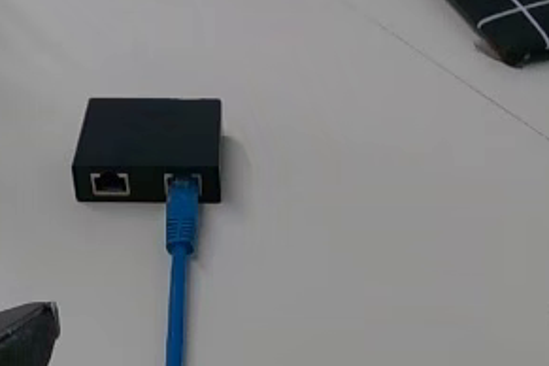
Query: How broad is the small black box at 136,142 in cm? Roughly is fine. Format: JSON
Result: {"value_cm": 5}
